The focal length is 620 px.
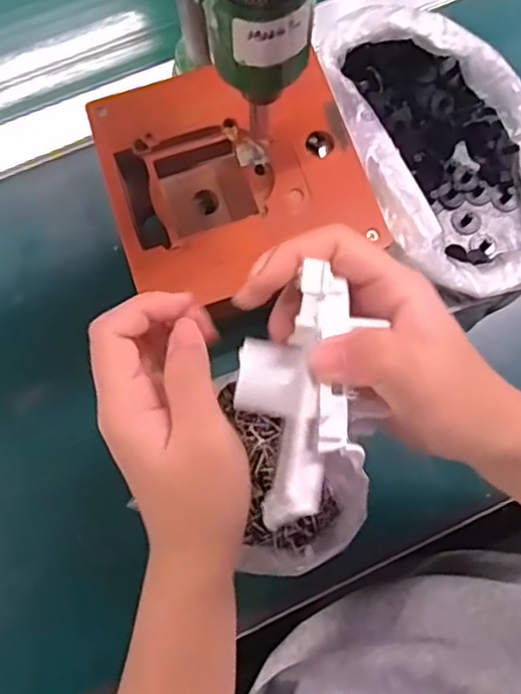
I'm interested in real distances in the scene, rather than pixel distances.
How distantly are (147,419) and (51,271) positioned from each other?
224mm

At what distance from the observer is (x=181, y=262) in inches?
14.20

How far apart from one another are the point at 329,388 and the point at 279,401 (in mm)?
24

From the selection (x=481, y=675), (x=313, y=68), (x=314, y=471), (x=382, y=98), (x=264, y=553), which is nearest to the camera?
(x=314, y=471)

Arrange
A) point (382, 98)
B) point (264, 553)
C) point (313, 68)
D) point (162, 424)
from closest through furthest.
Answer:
point (162, 424) < point (264, 553) < point (313, 68) < point (382, 98)

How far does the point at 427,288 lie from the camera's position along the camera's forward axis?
0.826 ft

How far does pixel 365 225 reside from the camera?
0.362 meters

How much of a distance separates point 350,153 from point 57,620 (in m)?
0.339

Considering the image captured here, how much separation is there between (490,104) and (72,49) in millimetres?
315

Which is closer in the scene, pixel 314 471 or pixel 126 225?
pixel 314 471

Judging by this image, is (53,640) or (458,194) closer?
(53,640)

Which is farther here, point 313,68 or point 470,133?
point 470,133

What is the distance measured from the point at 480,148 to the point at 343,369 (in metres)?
0.298

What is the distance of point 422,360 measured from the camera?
22.9 centimetres

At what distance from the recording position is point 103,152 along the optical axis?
37.5cm

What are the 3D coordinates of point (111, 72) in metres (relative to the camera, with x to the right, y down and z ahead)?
(-0.115, -0.212, 0.469)

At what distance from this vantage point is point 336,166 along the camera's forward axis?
0.372 metres

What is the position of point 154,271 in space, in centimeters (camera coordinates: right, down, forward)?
(-6.1, -4.5, 35.7)

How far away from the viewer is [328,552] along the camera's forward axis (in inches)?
13.78

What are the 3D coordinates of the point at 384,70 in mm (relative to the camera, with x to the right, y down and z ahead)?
(89, -199, 432)

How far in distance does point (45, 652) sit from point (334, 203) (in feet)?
1.054

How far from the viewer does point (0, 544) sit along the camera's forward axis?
40.4cm

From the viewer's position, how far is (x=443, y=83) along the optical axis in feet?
1.445
